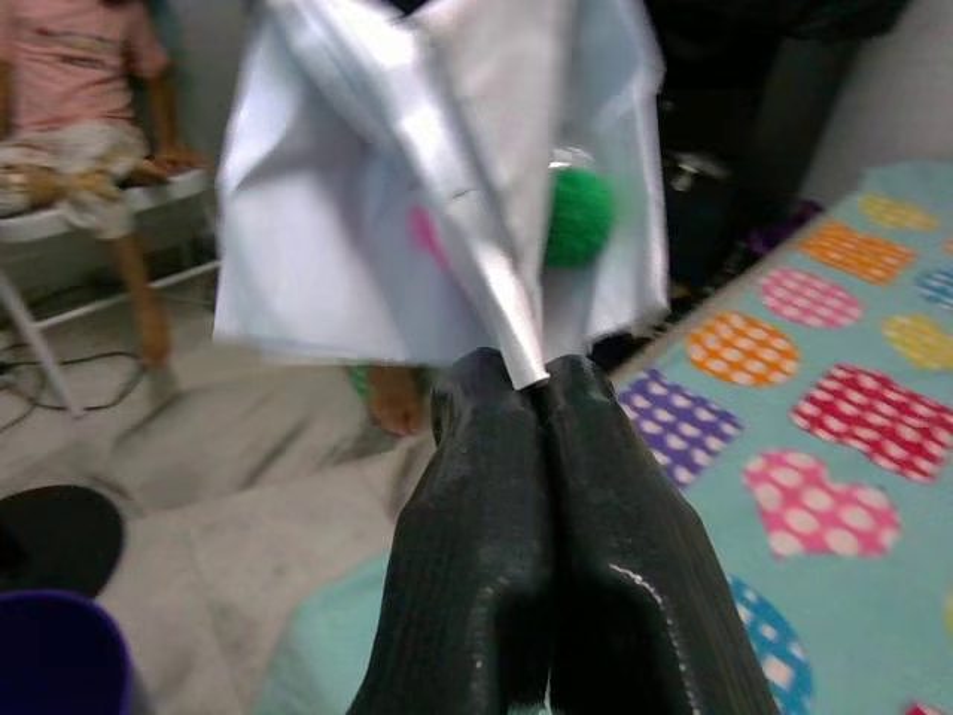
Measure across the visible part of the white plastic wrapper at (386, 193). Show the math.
Actual span ≈ 8.7 cm
Endpoints: (219, 193), (661, 193)
Span in pixels = 661 - 219 = 442 px
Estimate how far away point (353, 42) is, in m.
0.089
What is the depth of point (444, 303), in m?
0.117
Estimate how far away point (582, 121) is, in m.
0.117
